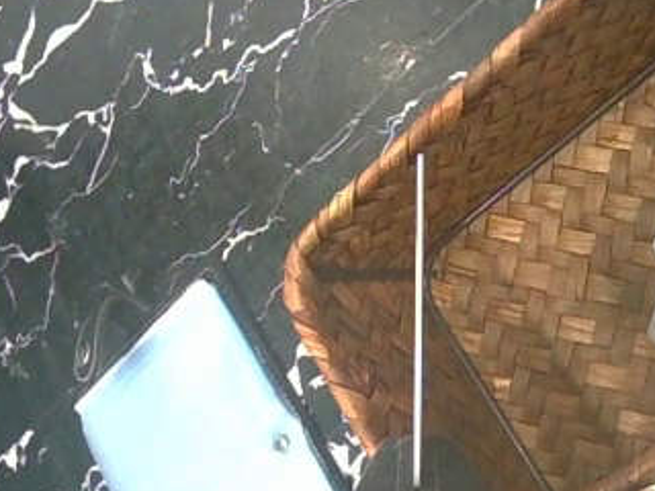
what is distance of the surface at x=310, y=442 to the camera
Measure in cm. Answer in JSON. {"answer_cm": 32.9}
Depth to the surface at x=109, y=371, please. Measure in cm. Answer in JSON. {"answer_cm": 38.6}
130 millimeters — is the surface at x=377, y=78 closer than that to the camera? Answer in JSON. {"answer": false}
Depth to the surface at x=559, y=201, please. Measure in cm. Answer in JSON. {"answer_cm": 27.5}
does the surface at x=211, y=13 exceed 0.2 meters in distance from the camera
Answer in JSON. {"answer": true}
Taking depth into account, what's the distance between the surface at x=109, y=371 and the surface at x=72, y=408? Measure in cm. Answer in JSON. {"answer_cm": 4.0}
